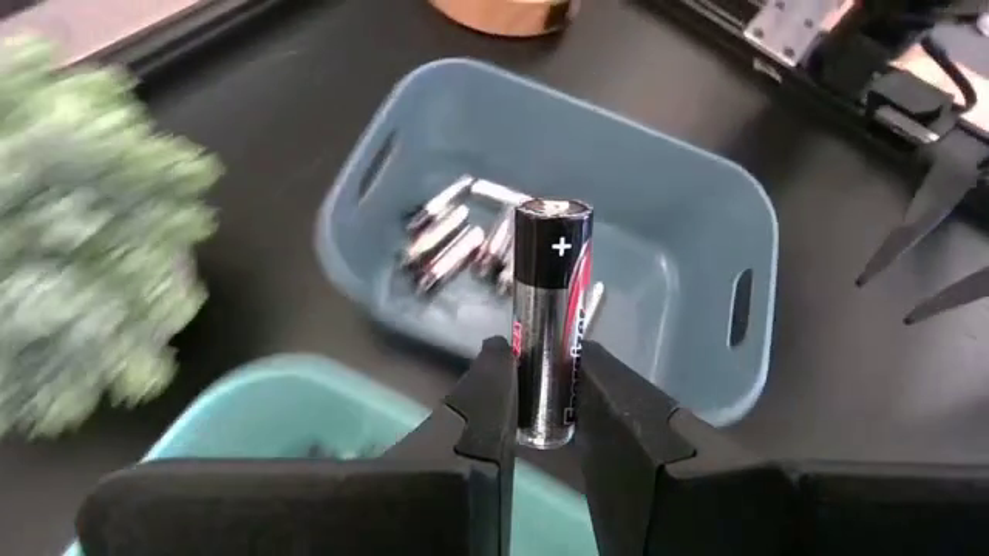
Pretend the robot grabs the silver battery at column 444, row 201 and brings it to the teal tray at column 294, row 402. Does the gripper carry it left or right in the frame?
left
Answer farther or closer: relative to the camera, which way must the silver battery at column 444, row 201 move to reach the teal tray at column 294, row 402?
closer
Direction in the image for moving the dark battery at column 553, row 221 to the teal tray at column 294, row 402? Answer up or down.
down
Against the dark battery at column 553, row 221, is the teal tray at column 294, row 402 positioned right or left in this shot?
left
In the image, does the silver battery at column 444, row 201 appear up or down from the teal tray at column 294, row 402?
up
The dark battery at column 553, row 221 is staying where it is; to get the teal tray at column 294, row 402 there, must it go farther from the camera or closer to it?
closer
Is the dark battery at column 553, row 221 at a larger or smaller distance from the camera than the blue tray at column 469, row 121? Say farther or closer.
closer
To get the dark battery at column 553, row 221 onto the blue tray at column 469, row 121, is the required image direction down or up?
up
